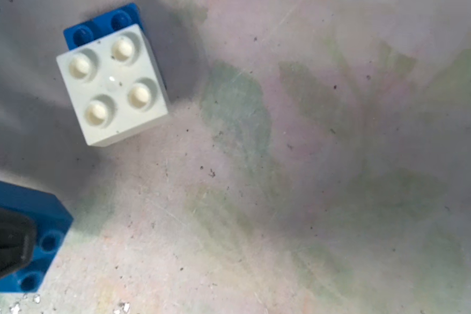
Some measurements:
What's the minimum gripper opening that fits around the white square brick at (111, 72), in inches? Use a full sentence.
The real-world width of the white square brick at (111, 72) is close to 1.3 inches.

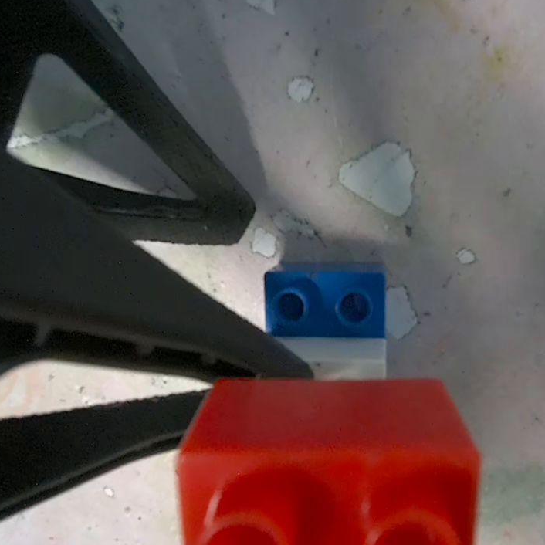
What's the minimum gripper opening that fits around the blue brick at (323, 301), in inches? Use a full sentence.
The real-world width of the blue brick at (323, 301) is close to 0.7 inches.

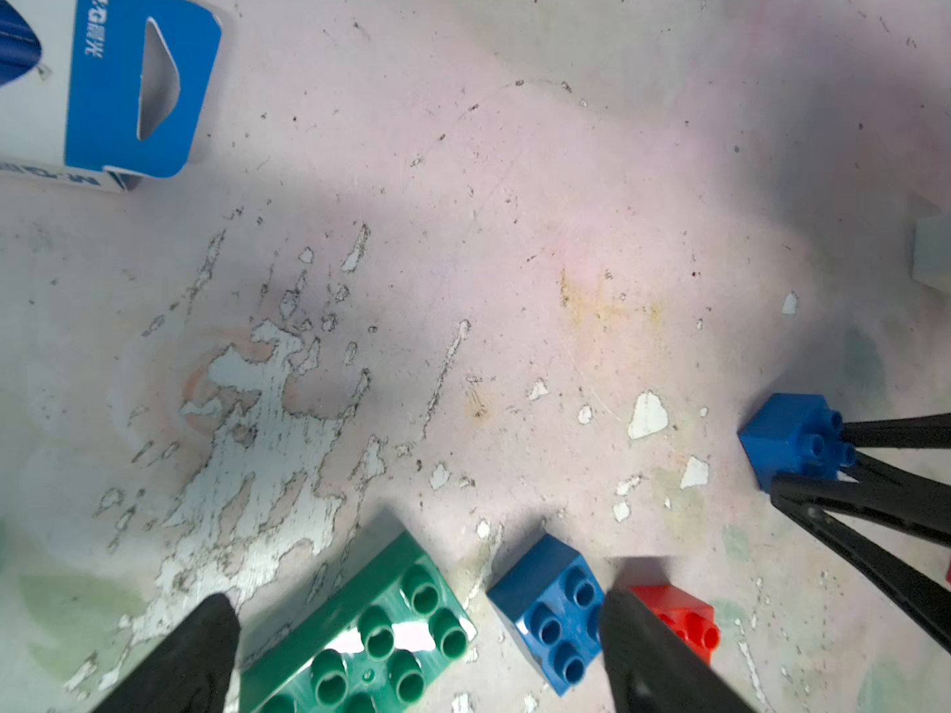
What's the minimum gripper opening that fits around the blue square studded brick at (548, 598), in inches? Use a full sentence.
The real-world width of the blue square studded brick at (548, 598) is close to 1.2 inches.

